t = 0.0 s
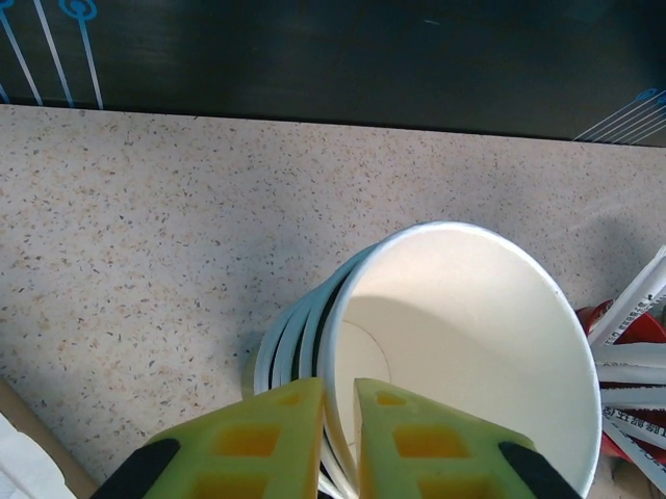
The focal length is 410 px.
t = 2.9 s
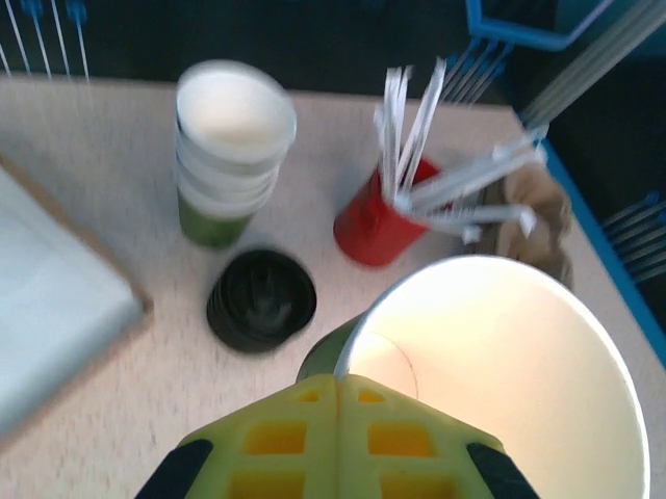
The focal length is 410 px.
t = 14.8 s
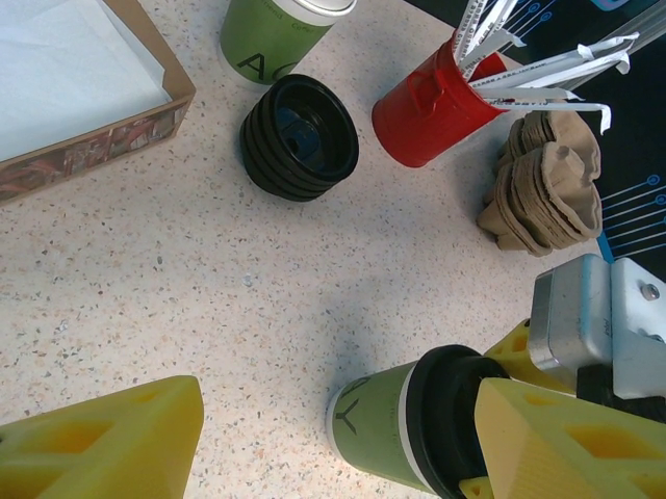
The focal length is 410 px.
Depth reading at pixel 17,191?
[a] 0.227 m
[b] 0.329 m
a
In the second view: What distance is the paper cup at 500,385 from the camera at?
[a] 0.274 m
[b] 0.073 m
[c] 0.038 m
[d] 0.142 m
d
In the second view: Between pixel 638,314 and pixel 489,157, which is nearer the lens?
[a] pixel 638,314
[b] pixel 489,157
b
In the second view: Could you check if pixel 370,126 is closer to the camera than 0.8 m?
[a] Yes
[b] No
a
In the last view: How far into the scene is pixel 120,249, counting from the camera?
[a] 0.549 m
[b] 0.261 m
b
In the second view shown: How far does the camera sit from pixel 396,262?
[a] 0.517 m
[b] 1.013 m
a
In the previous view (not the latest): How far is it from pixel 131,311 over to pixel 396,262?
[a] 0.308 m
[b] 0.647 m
a
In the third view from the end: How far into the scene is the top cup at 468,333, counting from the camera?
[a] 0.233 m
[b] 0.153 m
b
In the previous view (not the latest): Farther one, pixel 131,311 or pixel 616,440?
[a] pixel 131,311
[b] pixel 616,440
a
